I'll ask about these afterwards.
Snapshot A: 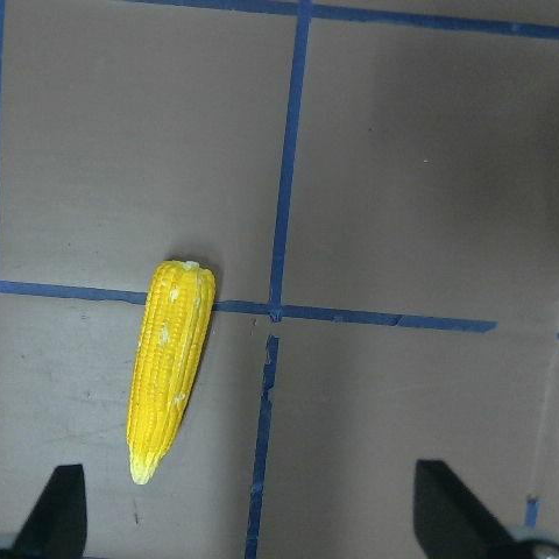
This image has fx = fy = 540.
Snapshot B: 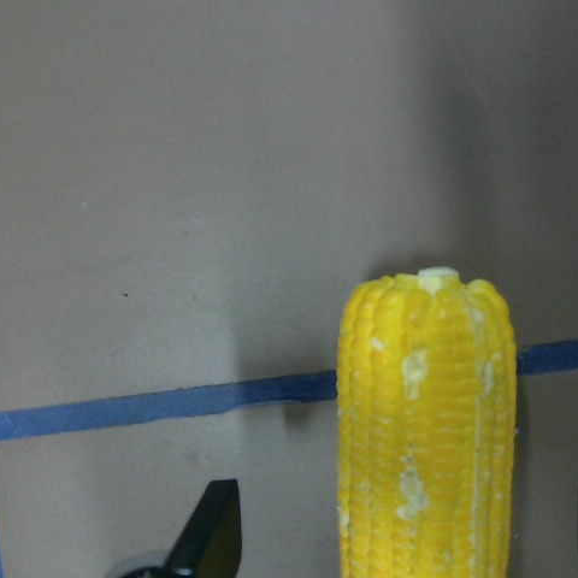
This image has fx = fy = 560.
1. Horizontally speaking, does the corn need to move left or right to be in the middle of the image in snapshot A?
right
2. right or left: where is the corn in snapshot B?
right
